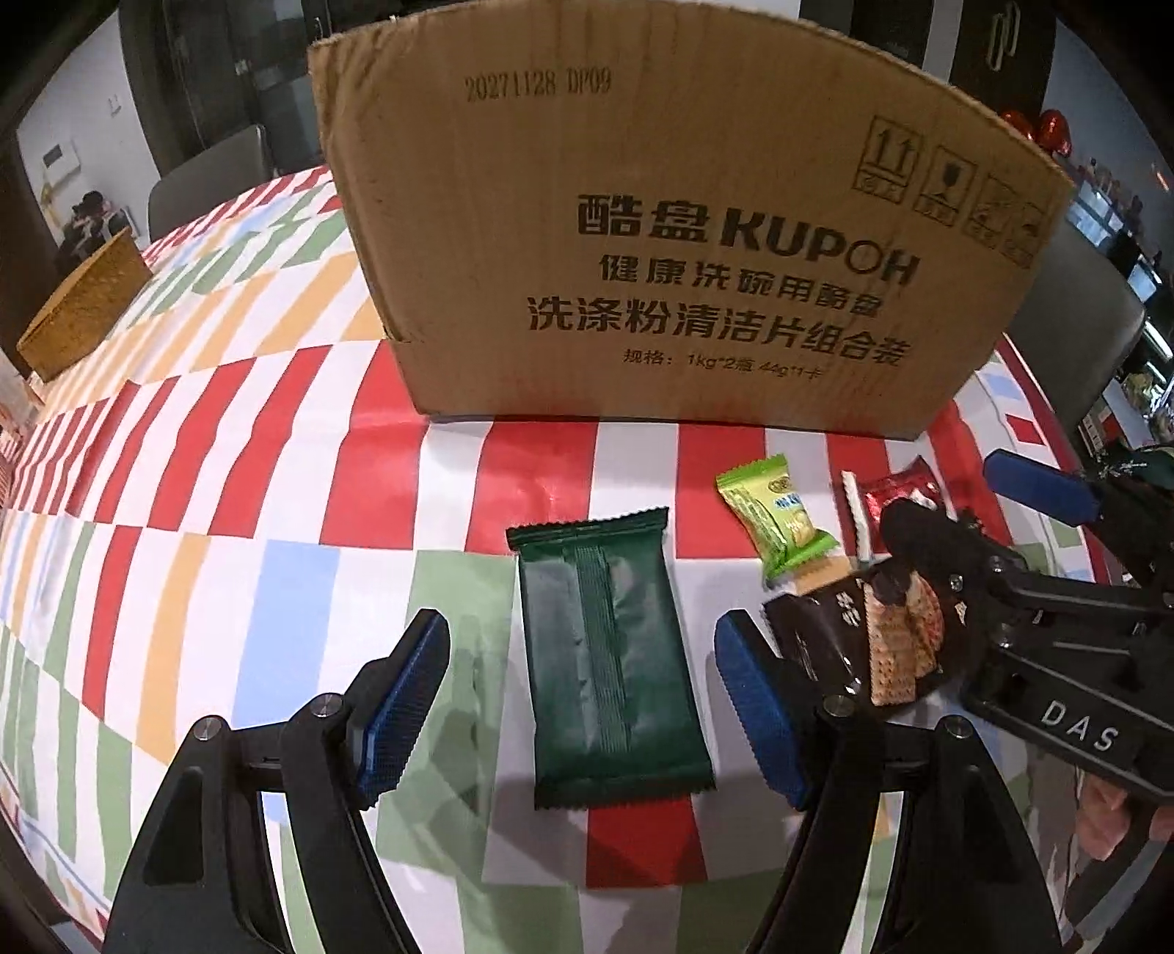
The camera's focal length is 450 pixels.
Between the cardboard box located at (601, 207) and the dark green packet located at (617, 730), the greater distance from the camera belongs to the dark green packet.
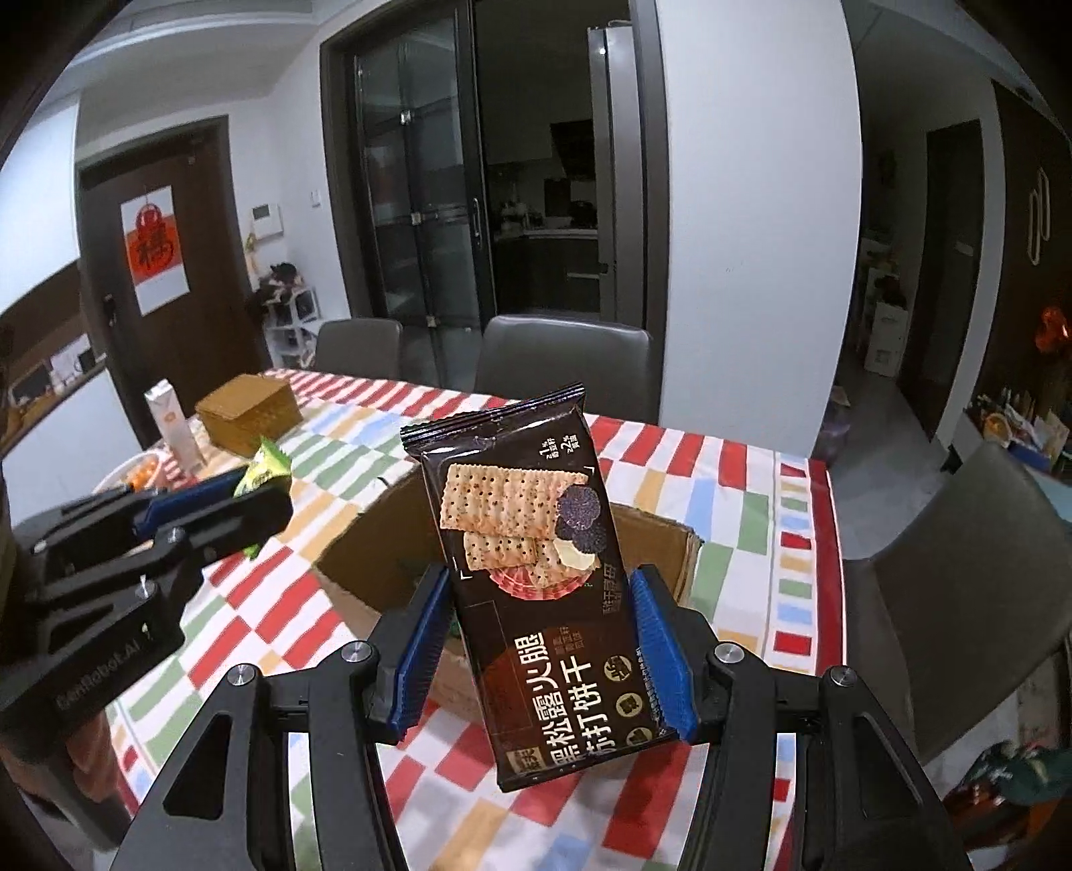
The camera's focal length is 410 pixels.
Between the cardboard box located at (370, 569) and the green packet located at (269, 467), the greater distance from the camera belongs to the cardboard box.
